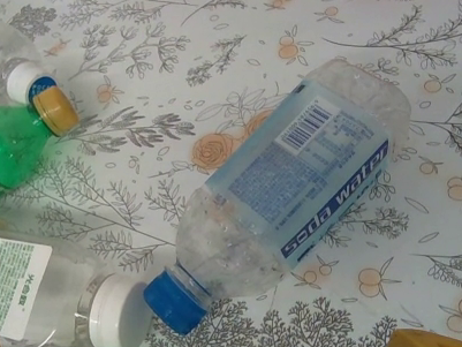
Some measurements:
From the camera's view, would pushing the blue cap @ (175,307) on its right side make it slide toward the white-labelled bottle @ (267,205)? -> No.
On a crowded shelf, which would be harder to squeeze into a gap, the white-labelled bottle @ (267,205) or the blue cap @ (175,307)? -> The white-labelled bottle.
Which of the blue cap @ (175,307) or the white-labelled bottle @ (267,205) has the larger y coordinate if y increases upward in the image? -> The white-labelled bottle.
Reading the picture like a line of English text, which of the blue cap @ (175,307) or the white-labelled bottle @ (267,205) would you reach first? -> The blue cap.
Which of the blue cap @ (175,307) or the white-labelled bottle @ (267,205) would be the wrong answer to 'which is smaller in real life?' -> The white-labelled bottle.
